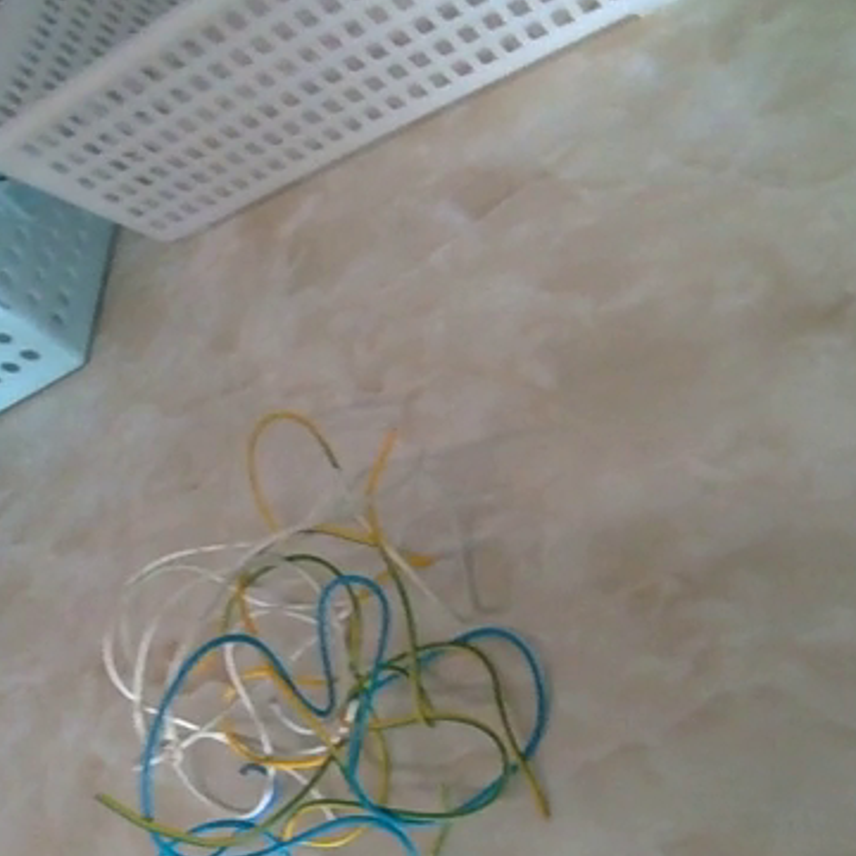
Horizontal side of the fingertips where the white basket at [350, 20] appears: left
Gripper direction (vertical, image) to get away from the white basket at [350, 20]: down.
